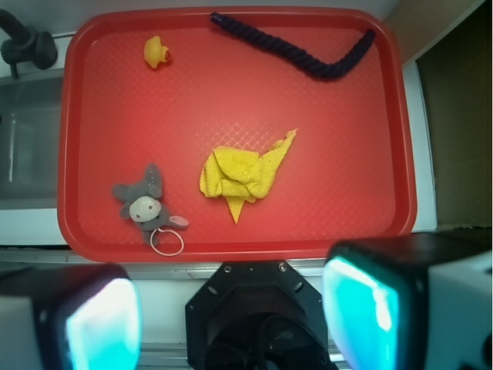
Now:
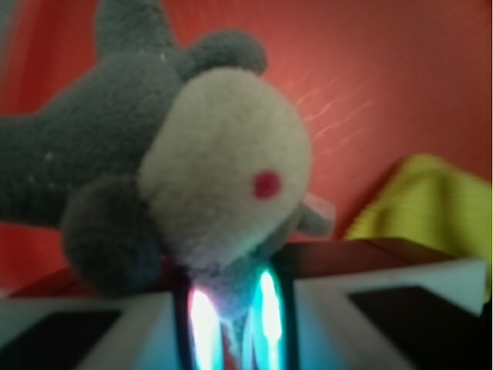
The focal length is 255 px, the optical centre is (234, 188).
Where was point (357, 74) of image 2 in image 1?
[200, 122]
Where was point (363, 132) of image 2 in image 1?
[207, 144]
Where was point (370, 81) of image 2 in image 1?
[206, 123]
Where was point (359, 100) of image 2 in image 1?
[203, 132]
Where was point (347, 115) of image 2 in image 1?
[199, 139]
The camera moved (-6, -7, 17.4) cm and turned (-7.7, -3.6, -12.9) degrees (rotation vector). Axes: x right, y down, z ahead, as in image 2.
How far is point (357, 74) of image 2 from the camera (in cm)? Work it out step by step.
Same point in image 1: (200, 122)
Lens distortion: small
Without the rotation = (200, 122) rotated by (7.7, 3.6, 12.9) degrees = (235, 80)
Parallax in x = 235 - 357 = -122 px
Pixels from centre = 235 - 234 = 1 px
Depth = (focal length * move right - pixels from centre * move ahead) / parallax = (255 * (-6) - 1 * 17.4) / (-122) = (-1530 - 17.4) / (-122) = -1547.4 / (-122) = 12.7 cm
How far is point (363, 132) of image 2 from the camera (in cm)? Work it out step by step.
Same point in image 1: (207, 144)
Lens distortion: small
Without the rotation = (207, 144) rotated by (7.7, 3.6, 12.9) degrees = (237, 105)
Parallax in x = 237 - 363 = -126 px
Pixels from centre = 237 - 234 = 3 px
Depth = (focal length * move right - pixels from centre * move ahead) / parallax = (255 * (-6) - 3 * 17.4) / (-126) = (-1530 - 52.2) / (-126) = -1582.2 / (-126) = 12.6 cm
